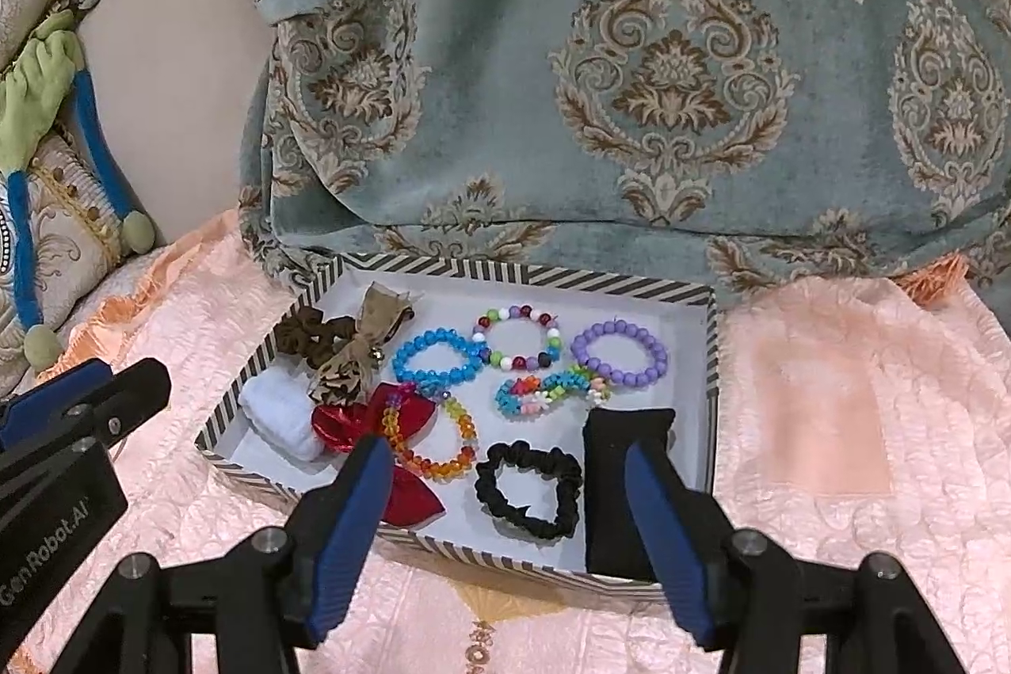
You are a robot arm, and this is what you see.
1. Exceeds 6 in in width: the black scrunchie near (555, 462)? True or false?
false
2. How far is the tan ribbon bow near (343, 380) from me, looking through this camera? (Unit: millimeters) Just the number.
307
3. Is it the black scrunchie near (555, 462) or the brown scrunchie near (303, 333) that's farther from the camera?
brown scrunchie
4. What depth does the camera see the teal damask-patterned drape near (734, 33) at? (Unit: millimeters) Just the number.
325
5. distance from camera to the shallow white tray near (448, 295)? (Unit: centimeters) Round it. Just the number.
41
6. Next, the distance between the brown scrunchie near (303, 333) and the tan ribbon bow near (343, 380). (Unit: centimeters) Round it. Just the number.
7
